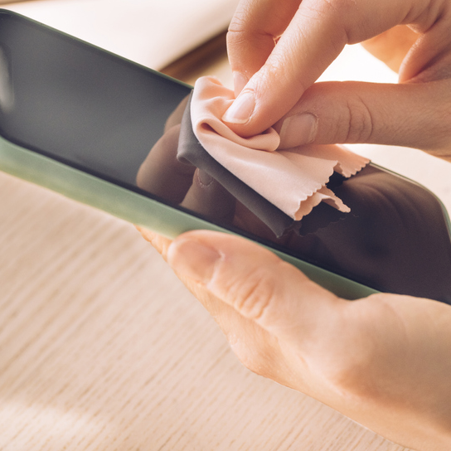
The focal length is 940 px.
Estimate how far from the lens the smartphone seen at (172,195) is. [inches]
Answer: 9.6 in
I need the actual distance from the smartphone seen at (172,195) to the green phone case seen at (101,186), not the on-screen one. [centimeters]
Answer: 2.1 cm
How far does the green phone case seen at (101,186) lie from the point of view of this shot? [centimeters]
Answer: 23.1 cm
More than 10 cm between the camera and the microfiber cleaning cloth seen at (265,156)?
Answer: Yes
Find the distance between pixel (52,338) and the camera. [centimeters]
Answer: 27.7 cm
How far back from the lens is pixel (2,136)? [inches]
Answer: 8.8 in
